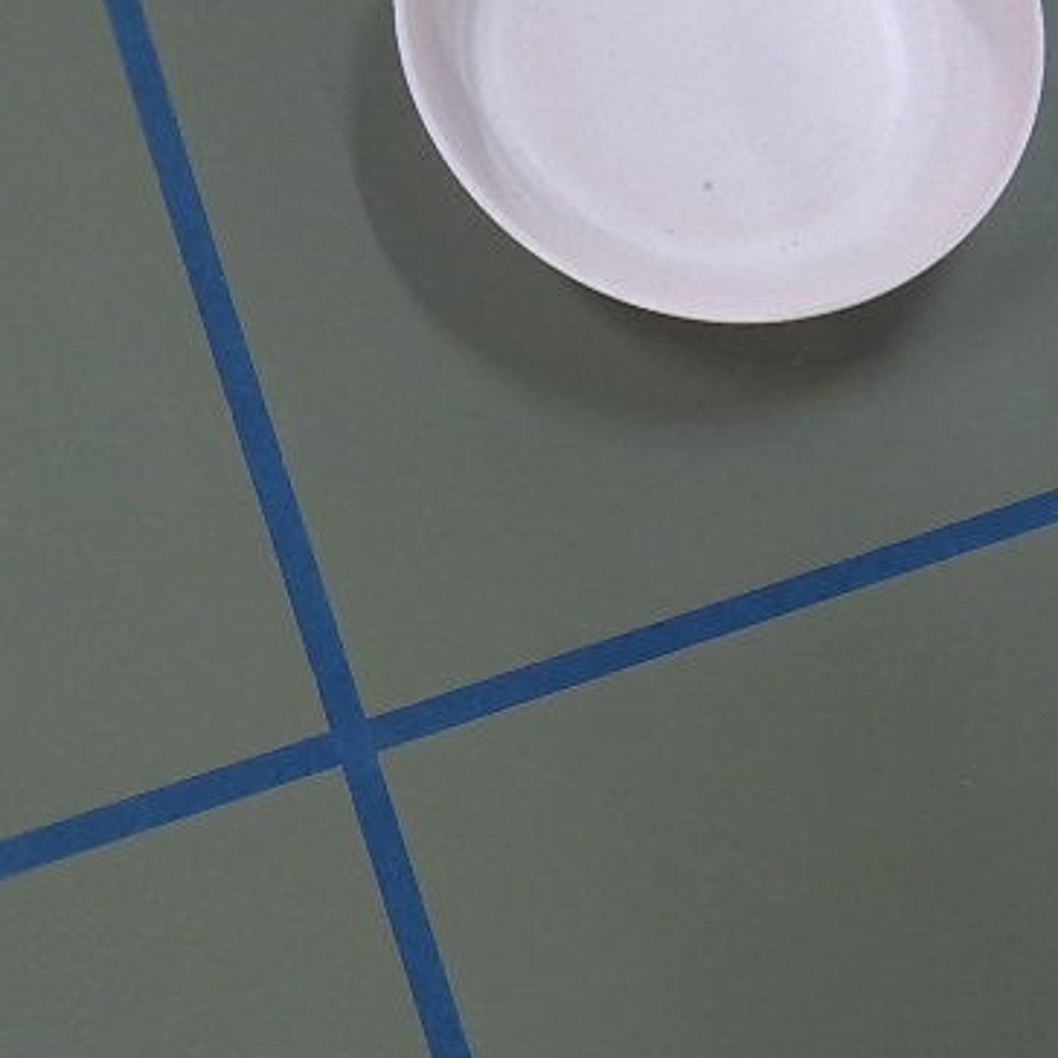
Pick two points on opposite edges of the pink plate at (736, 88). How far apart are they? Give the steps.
Actual size ≈ 19.2 cm
Edge pixels: (414, 90), (1039, 90)
Apparent size = 1039 - 414 = 625 px
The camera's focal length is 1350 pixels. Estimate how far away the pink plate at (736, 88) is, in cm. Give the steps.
Distance from the camera = focal length × actual size / apparent size = 1350 × 19.2 / 625 = 41.5 cm
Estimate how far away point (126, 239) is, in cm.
40.0
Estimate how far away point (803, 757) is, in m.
0.404
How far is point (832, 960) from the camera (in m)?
0.395
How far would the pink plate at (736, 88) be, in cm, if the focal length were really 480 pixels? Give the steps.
Distance from the camera = focal length × actual size / apparent size = 480 × 19.2 / 625 = 14.7 cm
